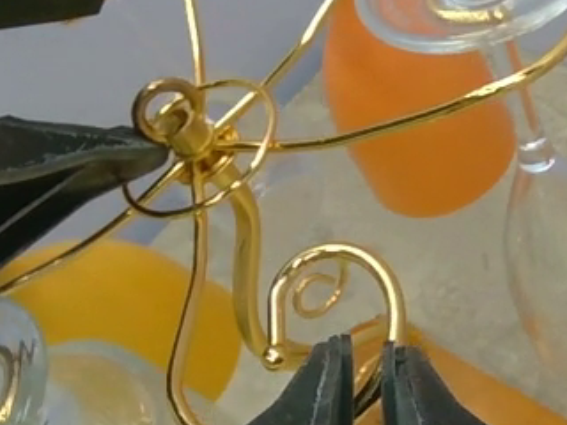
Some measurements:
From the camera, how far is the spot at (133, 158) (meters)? 0.234 meters.
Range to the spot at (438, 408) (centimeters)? I'd say 10.2 centimeters.
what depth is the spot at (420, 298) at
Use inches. It's roughly 22.0 inches from the lens.
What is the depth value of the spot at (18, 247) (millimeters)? Close to 225 millimeters.
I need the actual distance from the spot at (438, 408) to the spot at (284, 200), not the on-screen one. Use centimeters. Just about 57.7 centimeters.
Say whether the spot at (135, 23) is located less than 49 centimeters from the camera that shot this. No.
